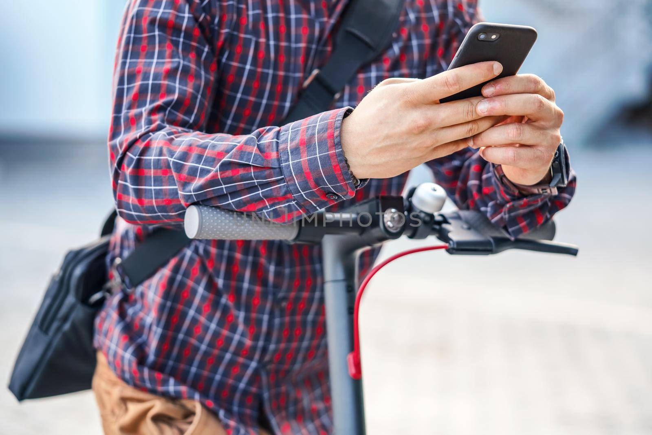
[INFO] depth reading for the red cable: 102.1cm
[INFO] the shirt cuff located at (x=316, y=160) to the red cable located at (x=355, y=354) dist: 25.7cm
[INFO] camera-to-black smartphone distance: 83.9cm
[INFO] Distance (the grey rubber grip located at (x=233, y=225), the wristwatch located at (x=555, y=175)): 37.0cm
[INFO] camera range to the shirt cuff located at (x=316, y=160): 88.9cm
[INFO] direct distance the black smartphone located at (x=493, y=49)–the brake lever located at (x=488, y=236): 28.3cm
